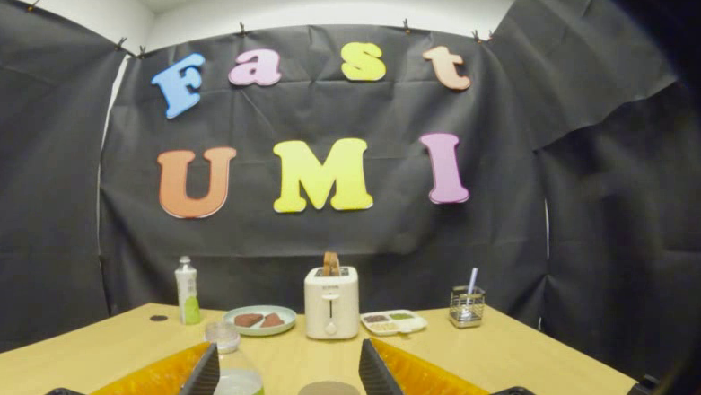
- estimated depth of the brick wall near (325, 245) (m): No brick wall in this image
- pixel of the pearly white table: Not found
- estimated depth of the small tray near (394, 321) (m): 0.655
- white toaster (x, y): (331, 302)
